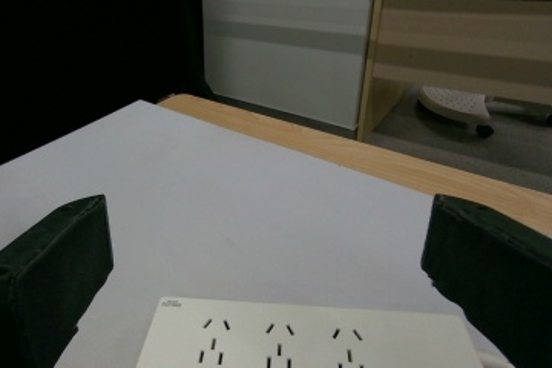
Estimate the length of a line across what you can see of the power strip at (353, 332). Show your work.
True size: about 20.9 cm
Opposite edges: (149, 332), (466, 332)
Size in pixels = 466 - 149 = 317 px
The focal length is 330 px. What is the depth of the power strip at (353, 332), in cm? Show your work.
Distance = focal length * true size / size in pixels = 330 * 20.9 / 317 = 21.8 cm
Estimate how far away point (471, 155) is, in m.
1.399
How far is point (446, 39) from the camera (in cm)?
114.6
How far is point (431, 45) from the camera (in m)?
1.183
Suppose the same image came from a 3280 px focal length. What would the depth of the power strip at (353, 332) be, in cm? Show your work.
Distance = focal length * true size / size in pixels = 3280 * 20.9 / 317 = 216.3 cm
